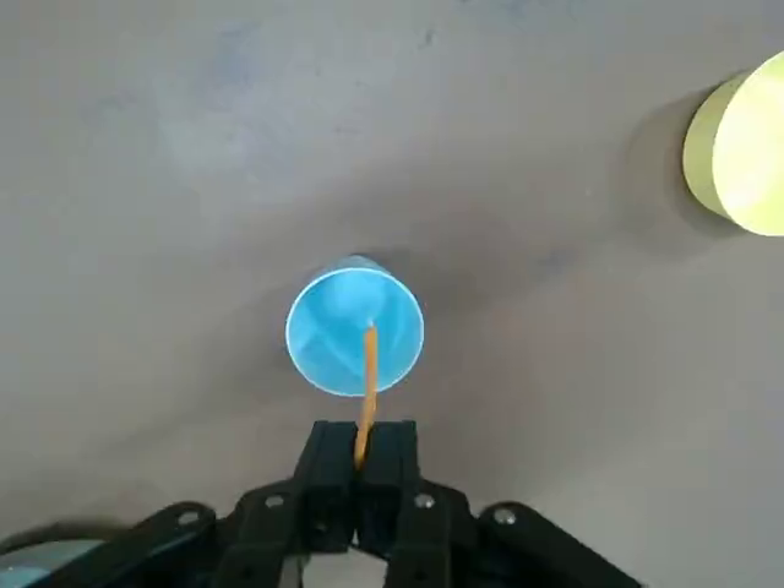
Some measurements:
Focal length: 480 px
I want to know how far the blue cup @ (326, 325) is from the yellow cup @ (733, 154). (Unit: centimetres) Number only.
31.9
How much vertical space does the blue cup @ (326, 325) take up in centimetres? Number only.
7.8
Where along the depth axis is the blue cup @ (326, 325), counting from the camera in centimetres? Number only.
32.6
